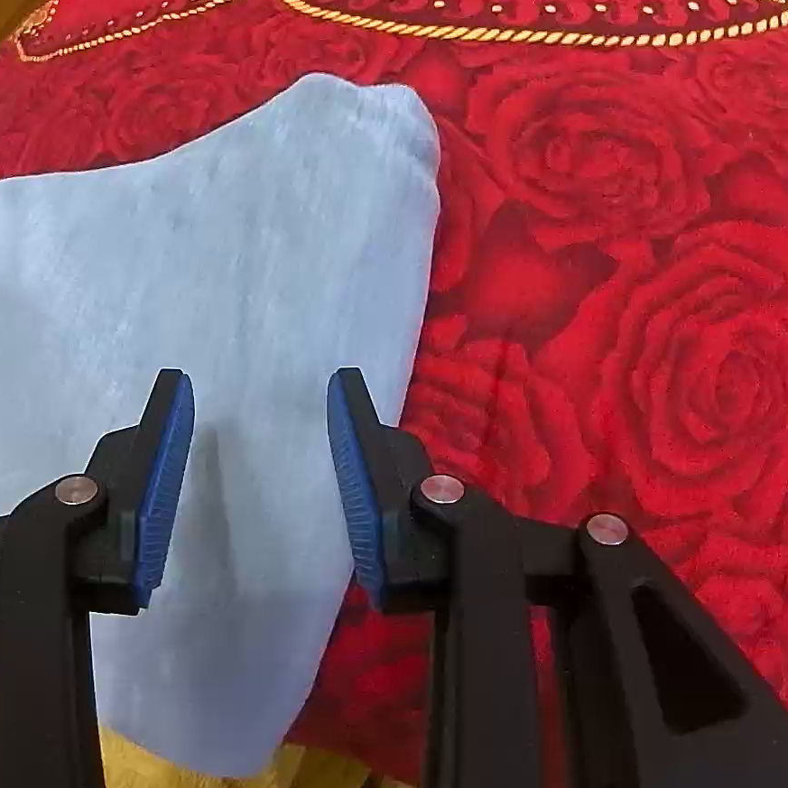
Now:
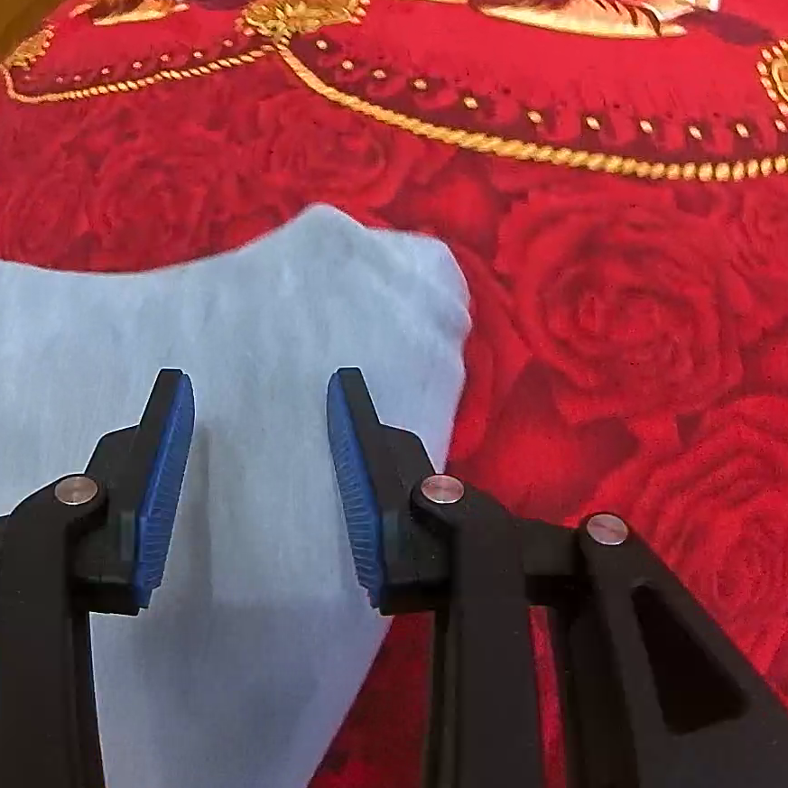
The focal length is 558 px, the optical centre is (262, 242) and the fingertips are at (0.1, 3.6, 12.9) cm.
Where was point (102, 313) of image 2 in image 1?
[120, 193]
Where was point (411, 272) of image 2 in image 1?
[383, 106]
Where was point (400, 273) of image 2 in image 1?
[373, 107]
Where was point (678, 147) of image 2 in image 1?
[632, 22]
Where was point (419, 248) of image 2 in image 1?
[391, 92]
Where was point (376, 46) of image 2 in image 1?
out of view
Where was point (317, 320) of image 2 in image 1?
[306, 156]
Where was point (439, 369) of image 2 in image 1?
[414, 187]
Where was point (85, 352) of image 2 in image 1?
[107, 227]
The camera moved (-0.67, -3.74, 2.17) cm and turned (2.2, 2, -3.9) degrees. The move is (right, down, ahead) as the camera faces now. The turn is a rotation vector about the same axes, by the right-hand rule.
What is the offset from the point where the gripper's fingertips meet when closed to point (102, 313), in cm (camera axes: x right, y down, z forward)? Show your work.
Match in image 1: (120, 193)
Lens distortion: small
With the camera's turn undone = (120, 193) rotated by (-2.2, -2, 3.9) degrees = (103, 204)
Parallax in y = 204 - 313 = -109 px
Pixels from centre = 204 - 242 = -38 px
Depth = (focal length * move down - pixels from centre * move ahead) / parallax = (558 * (-3.74) - (-38) * 2.17) / (-109) = (-2086.92 - (-82.46)) / (-109) = -2004.46 / (-109) = 18.4 cm
Right of the camera ≈ -5.5 cm
Down from the camera ≈ 2.4 cm
Offset = (right, down, depth) - fingertips = (-5.5, 2.4, 18.4) - (0.1, 3.6, 12.9) = (-5.6, -1.2, 5.5) cm
Between the fingers? no
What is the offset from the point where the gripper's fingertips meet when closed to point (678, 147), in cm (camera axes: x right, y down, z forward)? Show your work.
Match in image 1: (632, 22)
Lens distortion: too large to triangulate
Estimated depth ≈ 16.8 cm
Right of the camera ≈ 16.0 cm
Down from the camera ≈ -3.6 cm
Offset = (right, down, depth) - fingertips = (16.0, -3.6, 16.8) - (0.1, 3.6, 12.9) = (15.9, -7.2, 3.9) cm
Between the fingers? no
